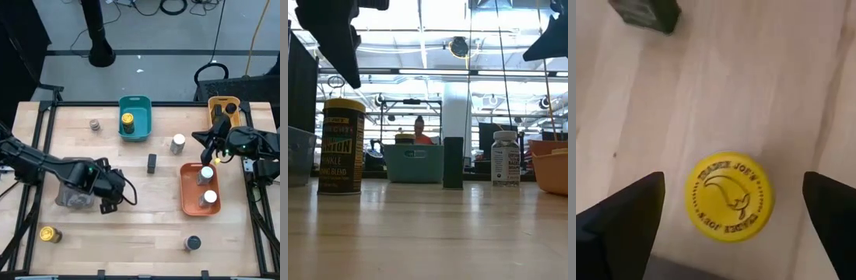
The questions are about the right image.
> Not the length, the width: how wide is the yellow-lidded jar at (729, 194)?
46 mm
